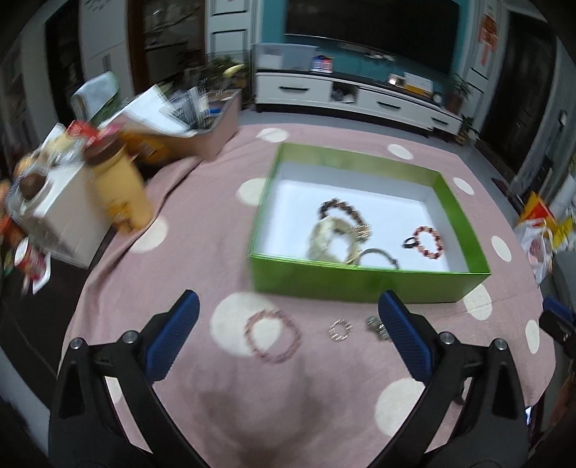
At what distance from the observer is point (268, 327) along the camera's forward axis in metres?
0.211

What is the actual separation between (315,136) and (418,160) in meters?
0.276

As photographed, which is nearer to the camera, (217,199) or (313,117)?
(217,199)

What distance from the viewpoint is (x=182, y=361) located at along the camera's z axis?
0.573 feet

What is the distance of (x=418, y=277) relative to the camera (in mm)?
181

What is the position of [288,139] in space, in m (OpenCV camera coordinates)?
(0.001, -0.201, 0.473)

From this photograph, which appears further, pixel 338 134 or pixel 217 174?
pixel 338 134

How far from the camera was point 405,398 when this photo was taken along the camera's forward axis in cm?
15.5

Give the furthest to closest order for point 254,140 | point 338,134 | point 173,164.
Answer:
point 338,134 → point 254,140 → point 173,164

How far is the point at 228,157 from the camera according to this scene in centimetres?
41.2

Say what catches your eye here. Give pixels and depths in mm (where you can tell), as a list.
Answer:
- small sparkly silver ring (340,329)
- small silvery trinket (374,326): 208 mm
- brown cap (105,151): 184 mm
- small dark ring (409,244)
- pink beaded bracelet (273,336)
- plain silver bangle (378,256)

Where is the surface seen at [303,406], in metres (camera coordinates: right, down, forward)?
(0.015, 0.167, 0.156)

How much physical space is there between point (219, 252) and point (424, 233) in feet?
1.016

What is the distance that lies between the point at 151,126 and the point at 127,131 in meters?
0.055

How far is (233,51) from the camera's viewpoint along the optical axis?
1480mm

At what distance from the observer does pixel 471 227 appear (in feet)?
0.733

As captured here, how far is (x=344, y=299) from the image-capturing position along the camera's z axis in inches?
8.94

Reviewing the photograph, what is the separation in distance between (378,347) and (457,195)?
0.411 m
